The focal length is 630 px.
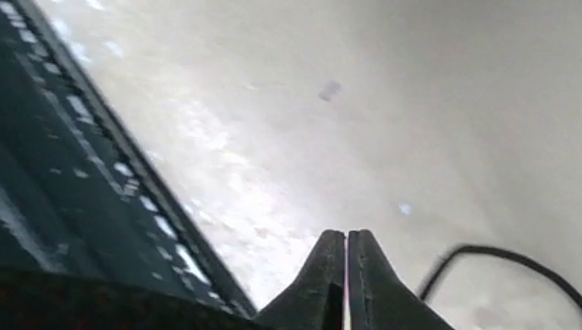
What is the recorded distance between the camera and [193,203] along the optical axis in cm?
32.7

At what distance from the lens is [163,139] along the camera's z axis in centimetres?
31.8

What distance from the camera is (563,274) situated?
0.326m

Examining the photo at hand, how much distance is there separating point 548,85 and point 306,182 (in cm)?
13.0

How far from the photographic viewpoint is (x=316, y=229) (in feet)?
1.073

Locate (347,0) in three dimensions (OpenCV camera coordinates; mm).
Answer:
(27, -77, 294)

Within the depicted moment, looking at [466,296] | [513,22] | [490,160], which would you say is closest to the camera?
[513,22]

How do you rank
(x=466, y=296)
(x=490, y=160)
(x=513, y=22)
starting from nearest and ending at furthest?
(x=513, y=22) < (x=490, y=160) < (x=466, y=296)

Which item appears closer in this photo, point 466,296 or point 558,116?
point 558,116

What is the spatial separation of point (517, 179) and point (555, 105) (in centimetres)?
4.2

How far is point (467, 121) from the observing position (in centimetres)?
30.6

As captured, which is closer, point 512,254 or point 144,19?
point 144,19

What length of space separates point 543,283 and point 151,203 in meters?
0.213

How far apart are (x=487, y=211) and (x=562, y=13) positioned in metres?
0.105

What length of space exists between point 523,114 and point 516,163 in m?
0.026

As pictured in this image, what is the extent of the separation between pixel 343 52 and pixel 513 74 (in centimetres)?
8.4

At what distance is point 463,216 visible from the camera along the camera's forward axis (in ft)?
1.052

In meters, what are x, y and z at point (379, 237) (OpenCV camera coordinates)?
(0.047, 0.038, 0.326)

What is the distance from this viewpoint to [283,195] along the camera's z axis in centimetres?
32.3

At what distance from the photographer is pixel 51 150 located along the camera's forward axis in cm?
31.9

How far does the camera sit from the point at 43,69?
0.310 metres

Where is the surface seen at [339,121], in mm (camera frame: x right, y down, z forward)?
(24, -21, 310)

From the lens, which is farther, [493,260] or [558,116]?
[493,260]
